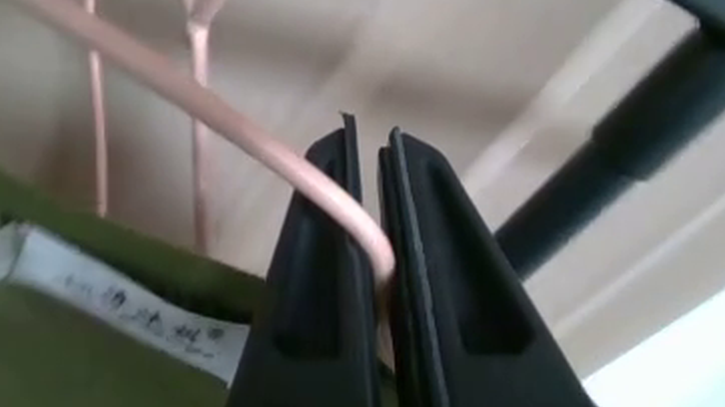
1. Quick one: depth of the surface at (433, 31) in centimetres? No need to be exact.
41
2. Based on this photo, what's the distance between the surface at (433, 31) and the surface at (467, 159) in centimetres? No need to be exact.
16
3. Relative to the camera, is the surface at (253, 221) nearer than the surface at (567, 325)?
yes
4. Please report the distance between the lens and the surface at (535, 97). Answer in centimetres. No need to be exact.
50
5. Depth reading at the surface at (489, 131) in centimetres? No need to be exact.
52
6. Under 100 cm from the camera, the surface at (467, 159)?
yes
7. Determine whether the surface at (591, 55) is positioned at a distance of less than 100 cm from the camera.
yes
